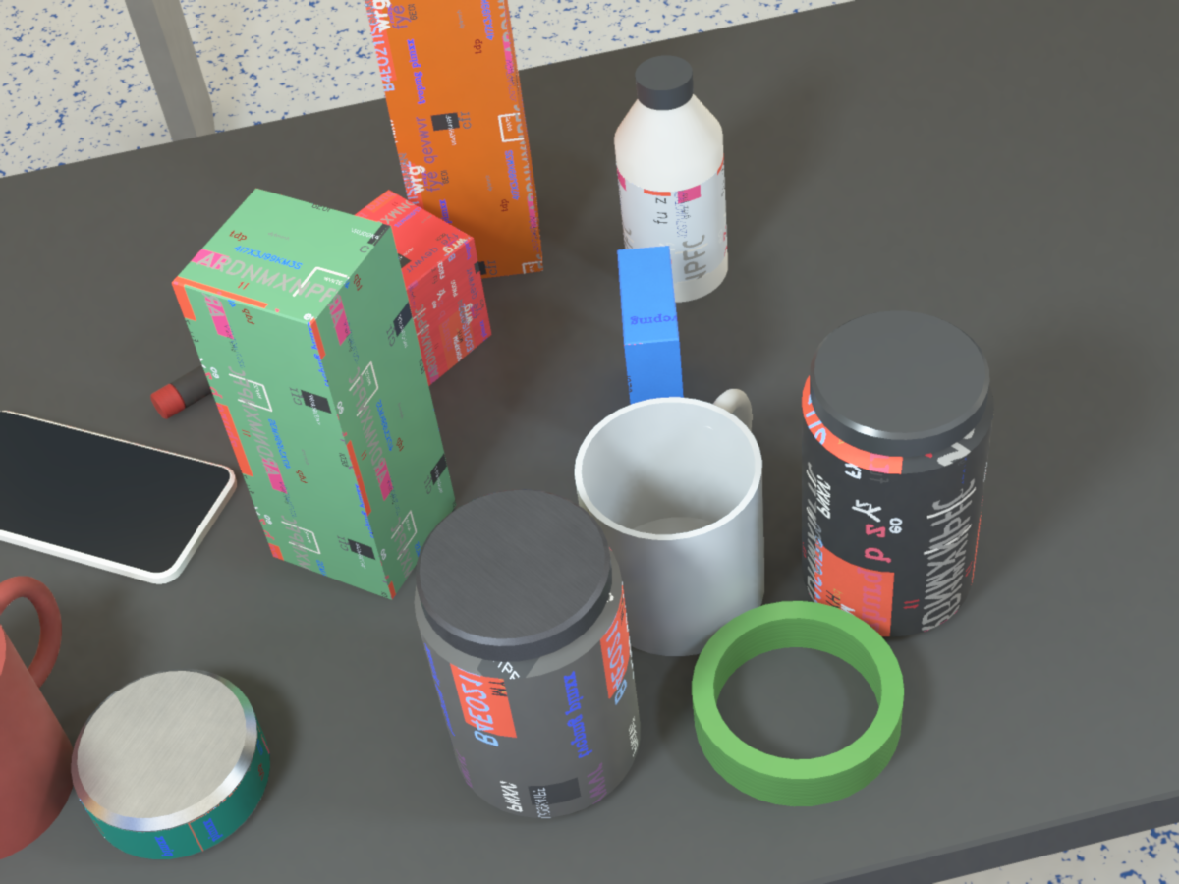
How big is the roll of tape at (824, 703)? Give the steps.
True span ≈ 9.3 cm
Edges: (693, 703), (902, 703)
Span in pixels = 902 - 693 = 209 px
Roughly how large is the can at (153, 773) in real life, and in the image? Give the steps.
True span ≈ 8.3 cm
Edges: (85, 808), (258, 721)
Span in pixels = sqrt((258 - 85)^2 + (808 - 721)^2) = 194 px
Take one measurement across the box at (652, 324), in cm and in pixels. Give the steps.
True span ≈ 2.6 cm
Edges: (623, 327), (676, 322)
Span in pixels = sqrt((676 - 623)^2 + (327 - 322)^2) = 53 px
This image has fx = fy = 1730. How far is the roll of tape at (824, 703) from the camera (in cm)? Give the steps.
Distance from the camera = focal length * true span / span in pixels = 1730 * 9.3 / 209 = 77.0 cm
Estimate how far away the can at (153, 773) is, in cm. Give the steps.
Distance from the camera = focal length * true span / span in pixels = 1730 * 8.3 / 194 = 74.0 cm
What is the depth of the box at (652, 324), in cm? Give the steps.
Distance from the camera = focal length * true span / span in pixels = 1730 * 2.6 / 53 = 84.9 cm
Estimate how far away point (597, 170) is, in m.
1.075
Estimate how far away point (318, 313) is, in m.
0.727
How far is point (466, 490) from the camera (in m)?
0.912
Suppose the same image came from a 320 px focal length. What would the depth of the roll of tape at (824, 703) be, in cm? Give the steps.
Distance from the camera = focal length * true span / span in pixels = 320 * 9.3 / 209 = 14.2 cm
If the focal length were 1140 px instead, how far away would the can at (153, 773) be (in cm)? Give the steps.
Distance from the camera = focal length * true span / span in pixels = 1140 * 8.3 / 194 = 48.8 cm
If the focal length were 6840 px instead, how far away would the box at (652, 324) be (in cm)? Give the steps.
Distance from the camera = focal length * true span / span in pixels = 6840 * 2.6 / 53 = 335.5 cm
